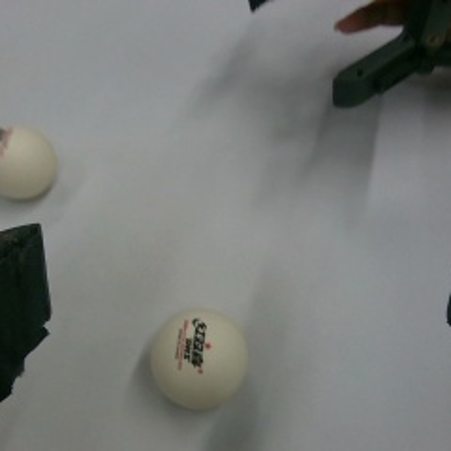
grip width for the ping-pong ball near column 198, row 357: 1.5 inches
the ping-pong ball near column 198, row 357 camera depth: 5.9 inches
